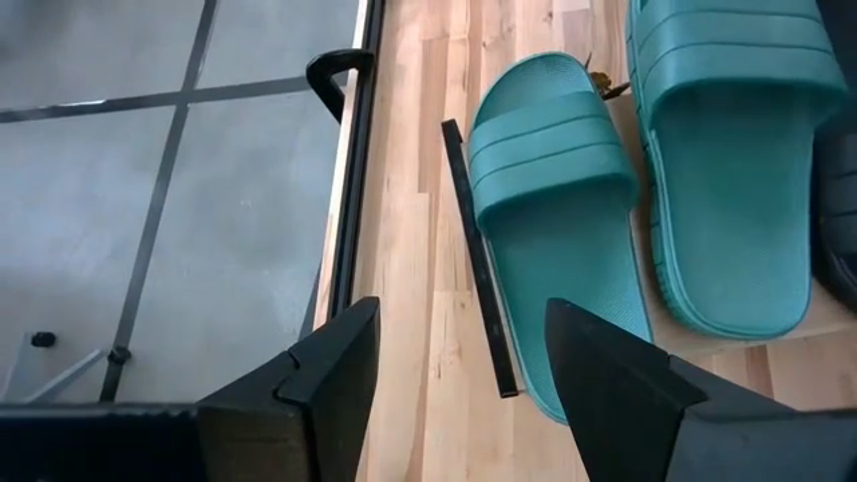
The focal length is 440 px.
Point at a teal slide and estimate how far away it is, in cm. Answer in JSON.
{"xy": [552, 172], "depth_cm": 26.3}
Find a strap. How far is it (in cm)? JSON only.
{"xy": [545, 146], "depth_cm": 27.4}
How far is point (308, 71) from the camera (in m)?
0.584
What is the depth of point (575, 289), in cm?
27.7
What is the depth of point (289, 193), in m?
1.660
